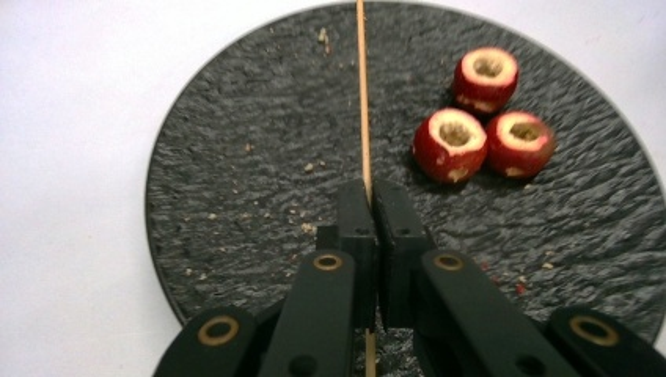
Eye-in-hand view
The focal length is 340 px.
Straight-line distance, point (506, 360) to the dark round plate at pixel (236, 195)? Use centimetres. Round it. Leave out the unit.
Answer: 12
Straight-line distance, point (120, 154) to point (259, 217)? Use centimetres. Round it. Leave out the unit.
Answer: 9
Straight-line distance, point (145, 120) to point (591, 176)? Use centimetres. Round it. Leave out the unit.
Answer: 22
